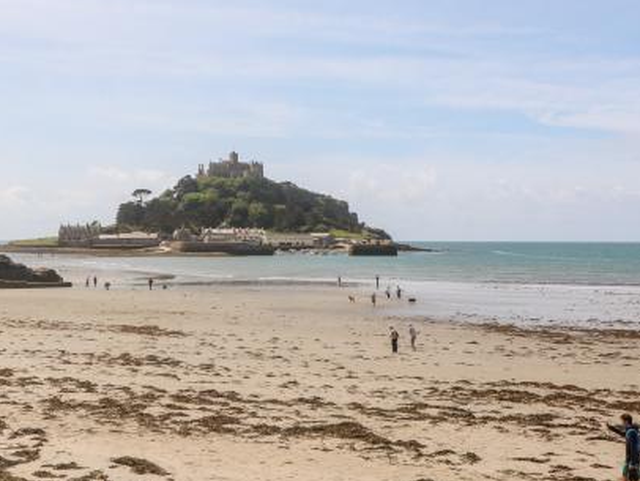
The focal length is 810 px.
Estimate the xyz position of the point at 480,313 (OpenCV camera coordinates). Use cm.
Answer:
(993, 452, 5215)

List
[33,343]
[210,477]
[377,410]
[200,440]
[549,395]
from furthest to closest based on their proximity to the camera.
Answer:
[33,343] → [549,395] → [377,410] → [200,440] → [210,477]

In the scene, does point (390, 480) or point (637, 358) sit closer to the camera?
point (390, 480)

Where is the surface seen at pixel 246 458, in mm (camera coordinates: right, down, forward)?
(-1307, 3821, 14347)

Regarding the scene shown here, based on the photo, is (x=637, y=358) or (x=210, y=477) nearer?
(x=210, y=477)

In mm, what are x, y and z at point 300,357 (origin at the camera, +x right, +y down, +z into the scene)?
(-734, 4125, 28898)

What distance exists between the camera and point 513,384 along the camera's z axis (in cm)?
2484

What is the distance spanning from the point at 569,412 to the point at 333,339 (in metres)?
15.3

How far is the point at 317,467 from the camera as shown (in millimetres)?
13947

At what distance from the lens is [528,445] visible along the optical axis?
1655 cm

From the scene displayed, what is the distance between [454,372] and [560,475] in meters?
12.2

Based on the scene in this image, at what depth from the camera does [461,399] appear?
70.5 feet

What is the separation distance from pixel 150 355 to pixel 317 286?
49669mm

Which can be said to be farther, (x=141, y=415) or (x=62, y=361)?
(x=62, y=361)

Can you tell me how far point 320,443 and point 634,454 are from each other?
5487 millimetres

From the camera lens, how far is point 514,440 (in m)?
16.9

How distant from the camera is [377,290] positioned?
233 ft

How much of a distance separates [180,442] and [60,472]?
295cm

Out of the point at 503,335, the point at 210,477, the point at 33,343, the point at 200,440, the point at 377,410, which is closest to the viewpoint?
the point at 210,477

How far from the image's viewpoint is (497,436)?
1727cm

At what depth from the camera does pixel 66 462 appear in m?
13.2

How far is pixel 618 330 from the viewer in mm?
43446

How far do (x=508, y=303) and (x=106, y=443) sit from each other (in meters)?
48.3
